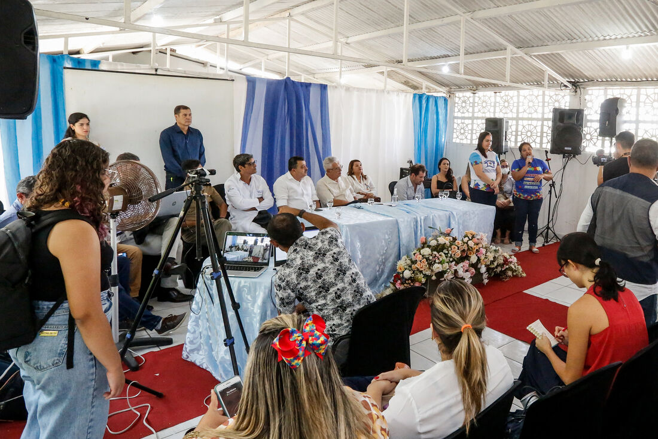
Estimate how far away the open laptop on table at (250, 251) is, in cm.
281.6
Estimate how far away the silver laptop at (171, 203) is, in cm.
356.1
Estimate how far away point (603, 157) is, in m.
6.016
